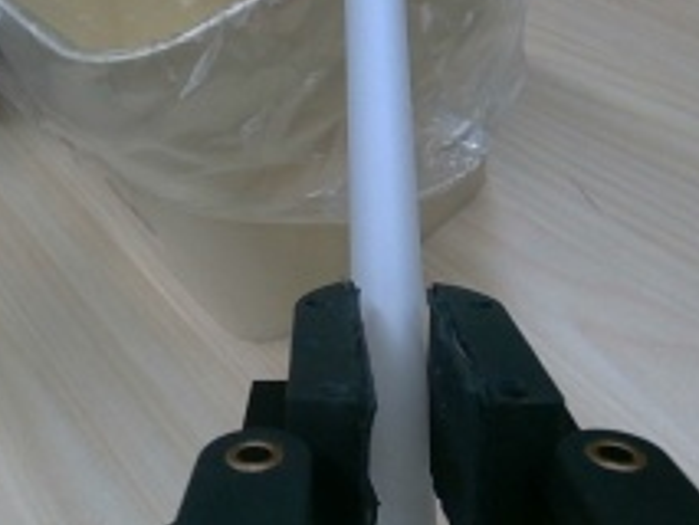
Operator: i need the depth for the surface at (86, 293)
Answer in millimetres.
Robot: Depth: 313 millimetres.
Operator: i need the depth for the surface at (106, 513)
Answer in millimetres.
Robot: Depth: 250 millimetres.
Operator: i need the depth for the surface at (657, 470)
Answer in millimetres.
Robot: Depth: 70 millimetres.
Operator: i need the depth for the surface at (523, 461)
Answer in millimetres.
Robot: Depth: 77 millimetres.
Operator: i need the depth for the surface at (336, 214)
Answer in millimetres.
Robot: Depth: 230 millimetres.
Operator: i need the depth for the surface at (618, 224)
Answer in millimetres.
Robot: Depth: 299 millimetres.
